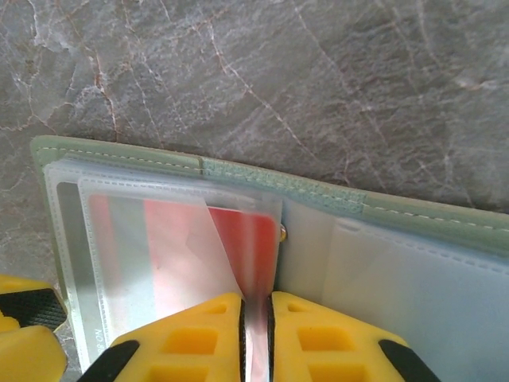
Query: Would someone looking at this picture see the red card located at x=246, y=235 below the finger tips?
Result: no
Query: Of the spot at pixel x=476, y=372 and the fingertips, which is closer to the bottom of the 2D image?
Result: the spot at pixel x=476, y=372
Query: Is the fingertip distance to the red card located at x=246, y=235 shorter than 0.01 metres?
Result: no
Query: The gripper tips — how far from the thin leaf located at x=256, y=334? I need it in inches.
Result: approximately 0.3 inches
